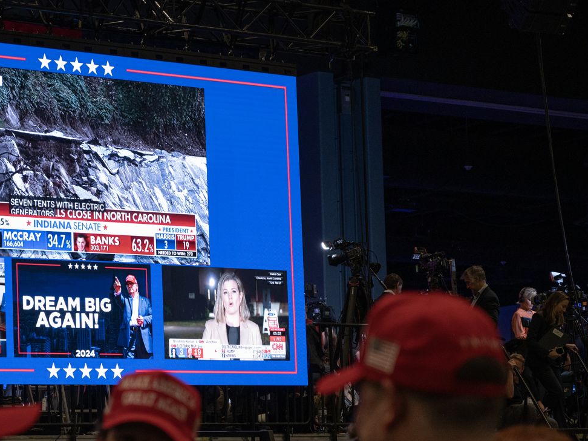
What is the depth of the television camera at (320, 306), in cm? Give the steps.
Opposite edges: (314, 285), (315, 322)
Physical size ≈ 36.2 cm
Size in the image = √((315 - 314)² + (322 - 285)²) = 37 px
Focal length ≈ 1150 px
Depth = focal length · physical size / size in the image = 1150 · 36.2 / 37 = 1125.1 cm
